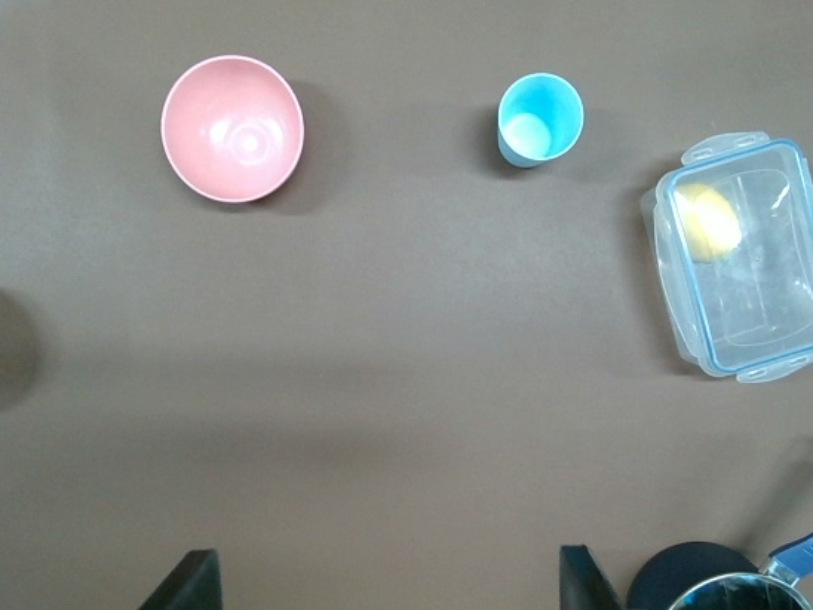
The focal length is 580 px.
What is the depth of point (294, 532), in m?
0.623
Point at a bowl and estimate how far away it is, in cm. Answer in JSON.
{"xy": [230, 120], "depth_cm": 56.7}
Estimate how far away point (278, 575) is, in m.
0.627
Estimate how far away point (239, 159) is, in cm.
57.4
